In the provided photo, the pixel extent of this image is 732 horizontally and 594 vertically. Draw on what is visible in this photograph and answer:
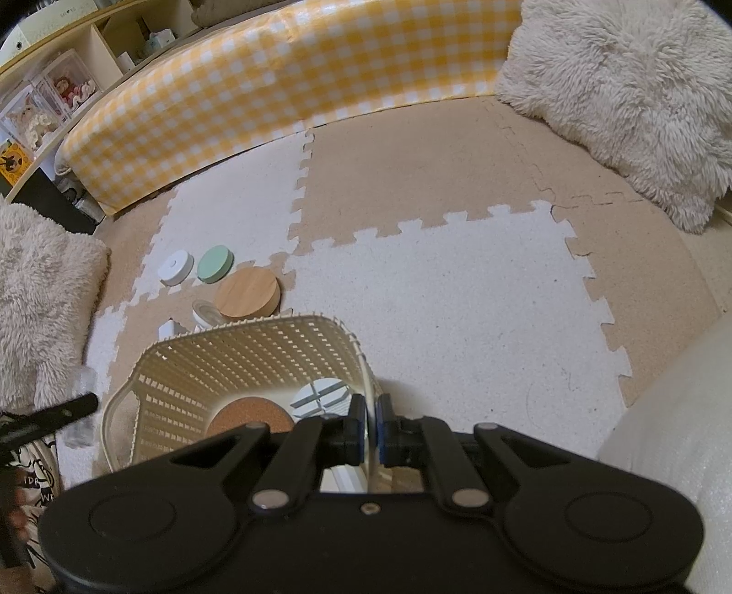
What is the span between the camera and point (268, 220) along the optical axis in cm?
40.7

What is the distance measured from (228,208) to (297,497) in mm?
487

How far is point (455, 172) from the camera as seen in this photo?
365 millimetres

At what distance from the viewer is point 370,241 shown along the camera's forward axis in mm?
343

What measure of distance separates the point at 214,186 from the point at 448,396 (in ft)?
1.646

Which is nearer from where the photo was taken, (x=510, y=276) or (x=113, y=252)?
(x=510, y=276)

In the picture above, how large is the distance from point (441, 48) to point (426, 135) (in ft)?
0.512

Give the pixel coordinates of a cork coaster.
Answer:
(249,418)

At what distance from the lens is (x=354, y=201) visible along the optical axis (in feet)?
1.246

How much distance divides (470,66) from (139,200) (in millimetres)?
711

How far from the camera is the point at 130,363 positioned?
0.355 meters

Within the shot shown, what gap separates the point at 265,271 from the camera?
1.099 ft

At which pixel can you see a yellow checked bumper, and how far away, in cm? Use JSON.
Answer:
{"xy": [274, 92], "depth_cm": 43.0}

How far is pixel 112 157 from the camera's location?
0.468 m

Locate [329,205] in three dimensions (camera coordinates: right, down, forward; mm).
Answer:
(-53, -133, 390)

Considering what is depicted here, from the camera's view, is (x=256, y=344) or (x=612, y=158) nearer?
(x=256, y=344)

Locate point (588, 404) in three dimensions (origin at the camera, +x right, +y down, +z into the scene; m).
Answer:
(0.159, 0.065, 0.212)

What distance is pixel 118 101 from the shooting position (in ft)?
1.244

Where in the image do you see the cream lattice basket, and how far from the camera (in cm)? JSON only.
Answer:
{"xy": [238, 361], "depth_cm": 24.0}

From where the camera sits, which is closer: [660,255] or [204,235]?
[660,255]
